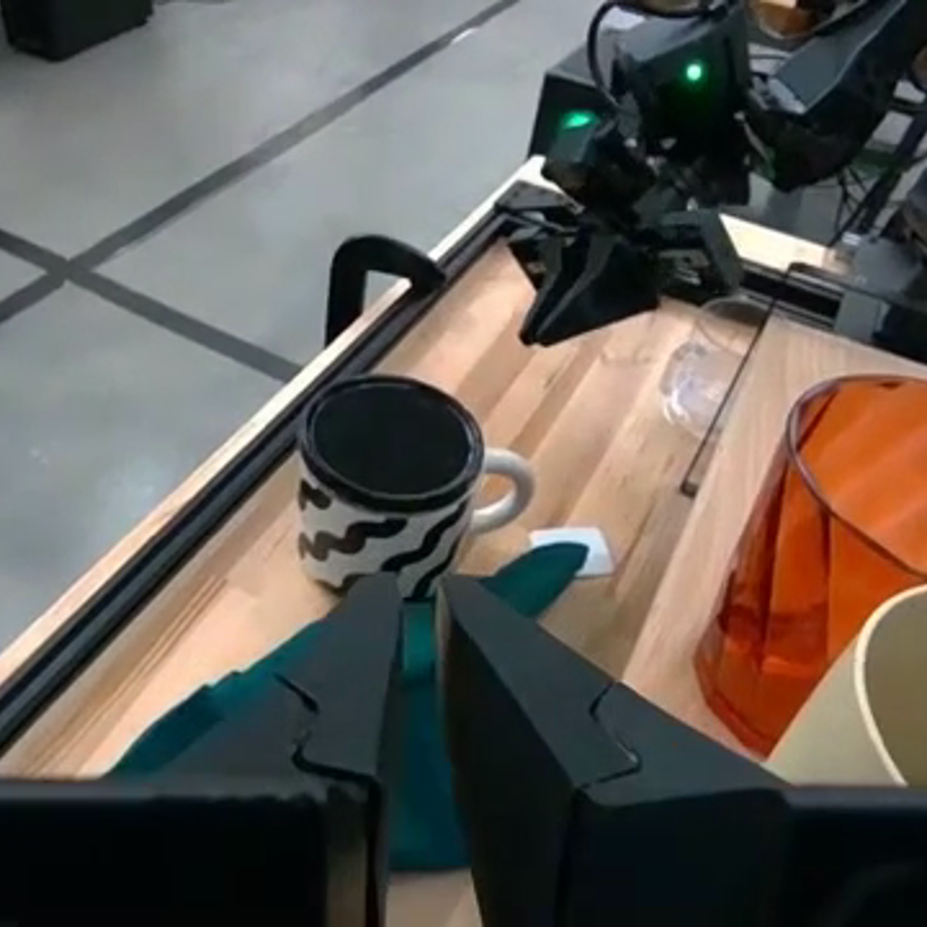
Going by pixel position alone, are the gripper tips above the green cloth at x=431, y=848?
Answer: Yes
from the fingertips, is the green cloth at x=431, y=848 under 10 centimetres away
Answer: No
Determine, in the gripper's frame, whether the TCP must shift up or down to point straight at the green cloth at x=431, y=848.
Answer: Down
